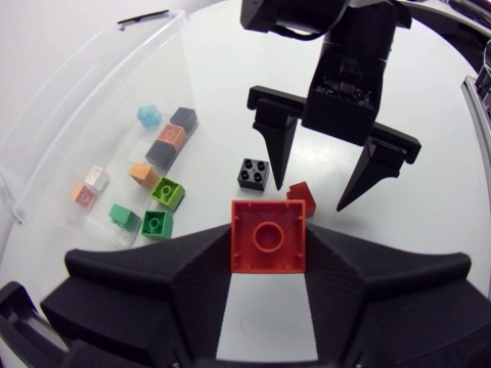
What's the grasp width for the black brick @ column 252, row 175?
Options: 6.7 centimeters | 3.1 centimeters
3.1 centimeters
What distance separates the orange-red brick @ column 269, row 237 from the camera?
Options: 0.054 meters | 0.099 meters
0.099 meters
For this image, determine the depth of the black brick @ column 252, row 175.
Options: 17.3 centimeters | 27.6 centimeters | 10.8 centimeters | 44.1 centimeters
27.6 centimeters
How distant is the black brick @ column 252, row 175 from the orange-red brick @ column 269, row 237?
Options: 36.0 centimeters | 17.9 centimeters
17.9 centimeters
